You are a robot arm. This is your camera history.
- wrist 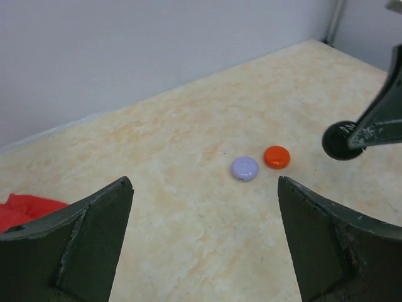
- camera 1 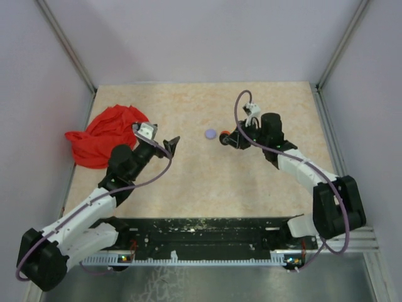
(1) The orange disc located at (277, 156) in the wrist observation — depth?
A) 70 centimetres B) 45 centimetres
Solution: B) 45 centimetres
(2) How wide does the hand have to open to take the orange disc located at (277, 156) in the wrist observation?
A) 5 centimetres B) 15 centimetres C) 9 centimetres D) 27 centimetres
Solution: A) 5 centimetres
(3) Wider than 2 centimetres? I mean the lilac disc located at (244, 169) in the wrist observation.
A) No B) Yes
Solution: B) Yes
